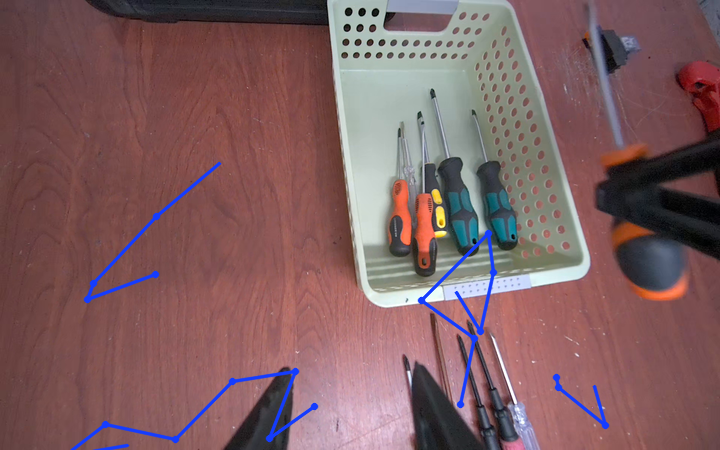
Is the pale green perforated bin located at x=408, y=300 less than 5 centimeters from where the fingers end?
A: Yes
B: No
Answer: B: No
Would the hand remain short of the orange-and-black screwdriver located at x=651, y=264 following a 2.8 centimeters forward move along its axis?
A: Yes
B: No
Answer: A: Yes
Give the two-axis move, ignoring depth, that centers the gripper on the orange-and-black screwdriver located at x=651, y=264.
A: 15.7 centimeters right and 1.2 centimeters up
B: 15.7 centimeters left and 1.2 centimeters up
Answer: A: 15.7 centimeters right and 1.2 centimeters up
